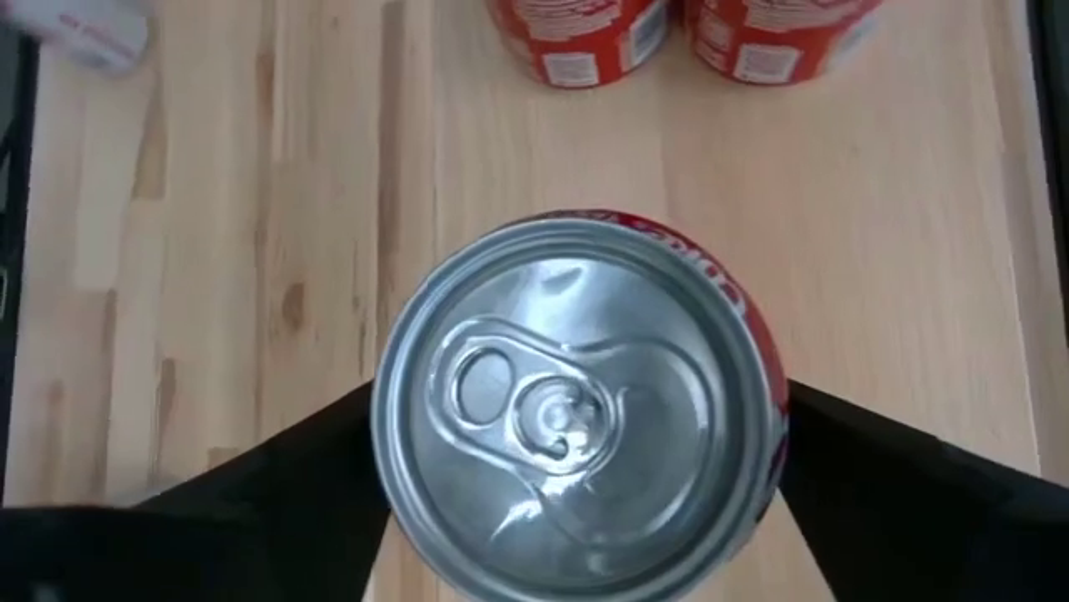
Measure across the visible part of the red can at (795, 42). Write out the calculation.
Actual size ≈ 5.0 cm
Endpoints: (690, 42), (857, 42)
Apparent size = 857 − 690 = 167 px
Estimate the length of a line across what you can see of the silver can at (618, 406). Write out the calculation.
Actual size ≈ 6.0 cm
Endpoints: (373, 406), (785, 406)
Apparent size = 785 − 373 = 412 px
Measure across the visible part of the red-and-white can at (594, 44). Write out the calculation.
Actual size ≈ 5.3 cm
Endpoints: (506, 44), (660, 44)
Apparent size = 660 − 506 = 154 px
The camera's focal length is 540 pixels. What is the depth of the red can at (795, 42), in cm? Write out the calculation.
Distance = focal length × actual size / apparent size = 540 × 5.0 / 167 = 16.2 cm
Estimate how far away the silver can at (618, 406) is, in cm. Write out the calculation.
Distance = focal length × actual size / apparent size = 540 × 6.0 / 412 = 7.9 cm
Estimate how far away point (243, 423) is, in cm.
38.5
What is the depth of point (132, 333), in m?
0.410
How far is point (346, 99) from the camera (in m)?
0.393
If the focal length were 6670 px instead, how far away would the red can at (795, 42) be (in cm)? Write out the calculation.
Distance = focal length × actual size / apparent size = 6670 × 5.0 / 167 = 199.7 cm
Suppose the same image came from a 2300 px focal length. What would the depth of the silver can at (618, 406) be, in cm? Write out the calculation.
Distance = focal length × actual size / apparent size = 2300 × 6.0 / 412 = 33.5 cm
